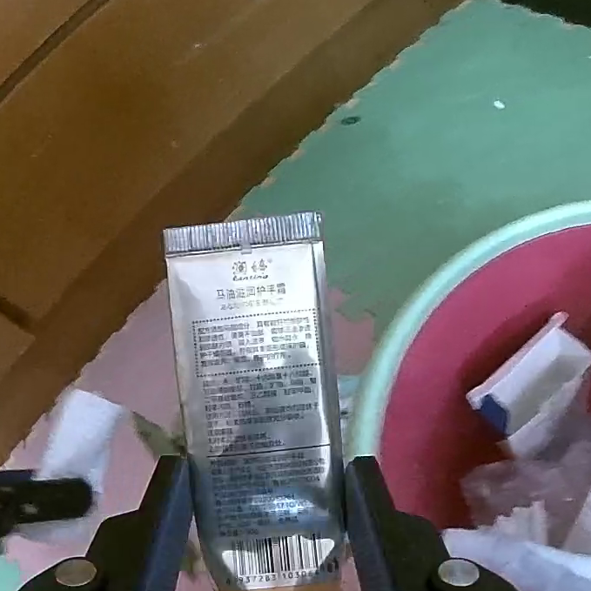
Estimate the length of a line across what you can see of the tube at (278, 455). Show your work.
True span ≈ 3.1 cm
Edge pixels: (192, 464), (341, 449)
Span in the image = √((341 - 192)² + (464 - 449)²) = 150 px
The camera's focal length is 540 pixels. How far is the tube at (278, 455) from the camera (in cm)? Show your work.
Distance from the camera = focal length × true span / span in the image = 540 × 3.1 / 150 = 11.2 cm
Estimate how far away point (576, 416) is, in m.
0.336
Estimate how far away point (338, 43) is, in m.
0.619
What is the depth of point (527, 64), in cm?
58.6
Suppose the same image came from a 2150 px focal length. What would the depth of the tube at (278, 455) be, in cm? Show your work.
Distance from the camera = focal length × true span / span in the image = 2150 × 3.1 / 150 = 44.4 cm
